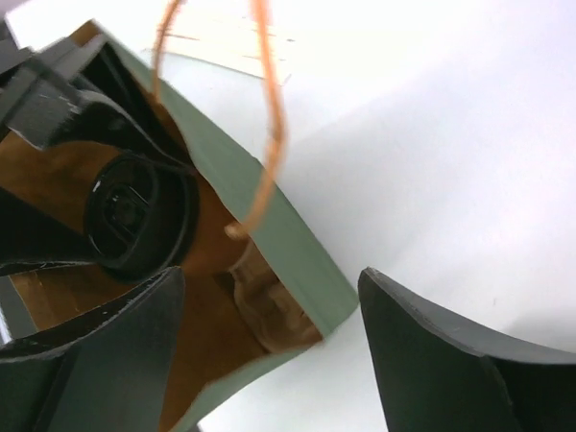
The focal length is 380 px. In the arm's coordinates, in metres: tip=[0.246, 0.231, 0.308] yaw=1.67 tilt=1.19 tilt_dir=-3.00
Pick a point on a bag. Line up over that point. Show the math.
Bag: at (267, 295)
Where the gripper would land: (293, 316)
Gap right in the image ≈ -0.028 m
Gap up in the image ≈ 0.023 m
Image right, in the arm's axes = (cos(yaw), sin(yaw)) = (cos(1.67), sin(1.67)) = (-0.099, 0.995)
Image up, in the arm's axes = (-sin(yaw), cos(yaw)) = (-0.995, -0.099)
Move = gap right * image right + gap up * image up = -0.028 * (-0.099, 0.995) + 0.023 * (-0.995, -0.099) = (-0.020, -0.030) m
Target = tip + move = (0.246, 0.231) + (-0.020, -0.030) = (0.226, 0.201) m
Distance to move = sqrt((-0.020)^2 + (-0.030)^2) = 0.036 m
Lined up before the move (within 0.02 m)? 0.036 >= 0.02, so no
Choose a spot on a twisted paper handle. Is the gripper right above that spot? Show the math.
Twisted paper handle: at (274, 93)
Where the gripper would land: (293, 316)
Gap right in the image ≈ -0.021 m
Gap up in the image ≈ 0.288 m
Image right, in the arm's axes = (cos(yaw), sin(yaw)) = (cos(1.67), sin(1.67)) = (-0.099, 0.995)
Image up, in the arm's axes = (-sin(yaw), cos(yaw)) = (-0.995, -0.099)
Move = gap right * image right + gap up * image up = -0.021 * (-0.099, 0.995) + 0.288 * (-0.995, -0.099) = (-0.284, -0.049) m
Target = tip + move = (0.246, 0.231) + (-0.284, -0.049) = (-0.038, 0.182) m
Distance to move = sqrt((-0.284)^2 + (-0.049)^2) = 0.288 m
Lined up (within 0.02 m)? 0.288 >= 0.02, so no
